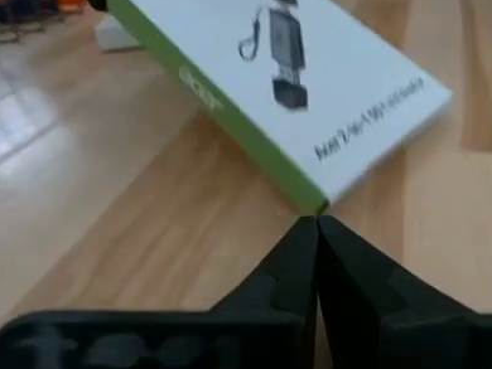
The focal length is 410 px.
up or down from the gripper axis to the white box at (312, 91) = up
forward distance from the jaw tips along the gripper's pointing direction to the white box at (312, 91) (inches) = 2.1
